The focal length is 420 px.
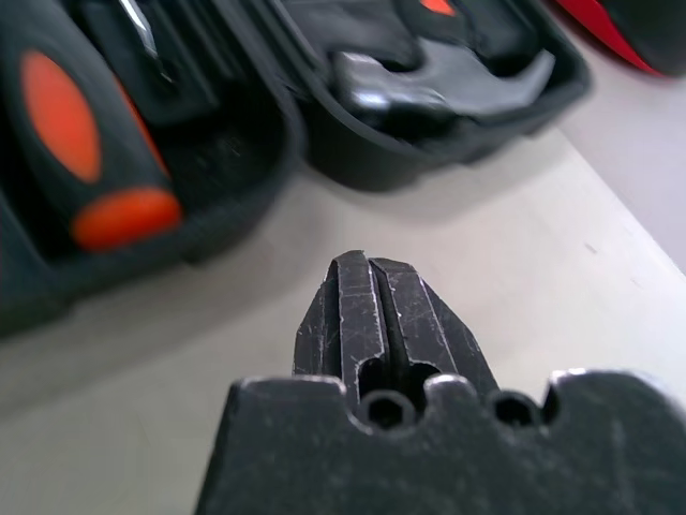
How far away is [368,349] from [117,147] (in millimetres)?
75

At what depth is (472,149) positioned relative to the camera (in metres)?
0.148

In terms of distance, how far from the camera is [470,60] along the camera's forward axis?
16.4 centimetres

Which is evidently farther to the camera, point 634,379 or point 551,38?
point 551,38

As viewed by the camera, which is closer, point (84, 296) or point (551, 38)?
point (84, 296)

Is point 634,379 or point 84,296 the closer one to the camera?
point 634,379

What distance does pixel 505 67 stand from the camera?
0.173 metres

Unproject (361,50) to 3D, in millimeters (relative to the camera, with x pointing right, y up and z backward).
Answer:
(8, 66, -136)

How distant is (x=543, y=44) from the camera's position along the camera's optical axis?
0.182 metres

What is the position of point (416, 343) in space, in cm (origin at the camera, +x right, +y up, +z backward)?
(1.2, -1.4, -6.6)

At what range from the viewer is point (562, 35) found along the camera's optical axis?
0.181 metres

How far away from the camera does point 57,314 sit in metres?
0.092

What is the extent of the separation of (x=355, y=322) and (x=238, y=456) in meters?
0.029

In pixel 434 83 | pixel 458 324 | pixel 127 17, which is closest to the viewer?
pixel 458 324

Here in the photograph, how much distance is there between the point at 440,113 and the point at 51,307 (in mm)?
125

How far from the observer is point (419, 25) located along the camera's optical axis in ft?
0.503

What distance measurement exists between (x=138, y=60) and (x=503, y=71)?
13.8cm

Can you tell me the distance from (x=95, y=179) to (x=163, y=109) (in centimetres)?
3.0

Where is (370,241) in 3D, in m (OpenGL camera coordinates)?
(0.011, 0.005, -0.137)

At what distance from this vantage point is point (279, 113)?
0.368ft

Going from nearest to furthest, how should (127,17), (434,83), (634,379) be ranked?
1. (634,379)
2. (127,17)
3. (434,83)

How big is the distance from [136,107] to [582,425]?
116 millimetres

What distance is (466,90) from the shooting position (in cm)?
15.5
